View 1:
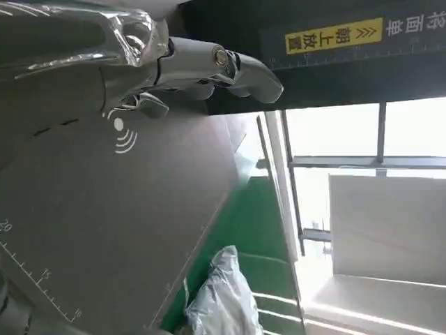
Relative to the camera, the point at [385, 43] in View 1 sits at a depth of 30.1 centimeters.
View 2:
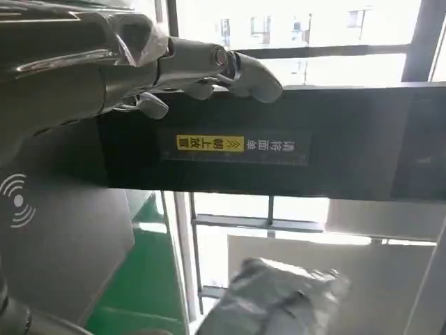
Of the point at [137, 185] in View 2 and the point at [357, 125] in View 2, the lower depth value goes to the point at [357, 125] in View 2.
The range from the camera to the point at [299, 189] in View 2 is 41.2 centimeters.
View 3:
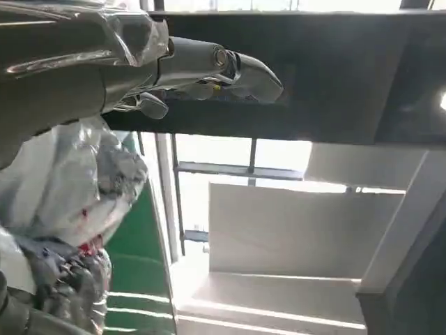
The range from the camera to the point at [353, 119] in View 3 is 35.9 centimeters.
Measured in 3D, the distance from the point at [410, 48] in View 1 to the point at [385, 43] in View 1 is 2.3 centimeters.
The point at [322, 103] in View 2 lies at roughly 36.1 centimeters from the camera.
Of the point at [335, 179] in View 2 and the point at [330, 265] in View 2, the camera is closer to the point at [335, 179] in View 2.
